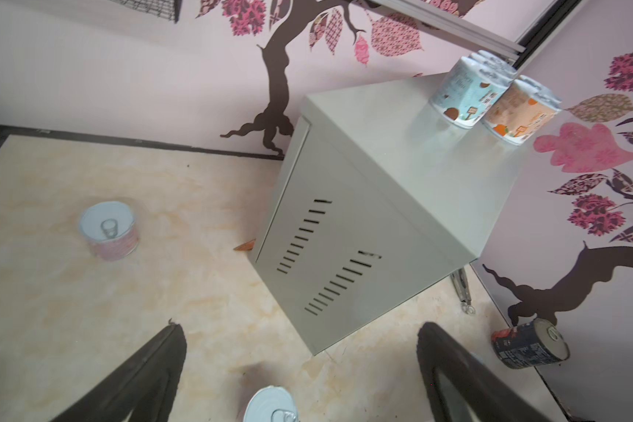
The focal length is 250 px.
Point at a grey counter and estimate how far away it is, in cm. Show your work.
Position in the image: (381, 171)
Endpoints: (319, 93), (433, 283)
Span in pixels = √((433 - 319)² + (283 - 93)²) = 222 px
Actual span ≈ 20.9 cm
Depth = focal length × actual span / span in pixels = 250 × 20.9 / 222 = 23.5 cm
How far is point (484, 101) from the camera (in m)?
0.339
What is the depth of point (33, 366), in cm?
32.1
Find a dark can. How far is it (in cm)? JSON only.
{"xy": [530, 343], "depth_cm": 51.0}
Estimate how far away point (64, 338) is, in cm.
34.6
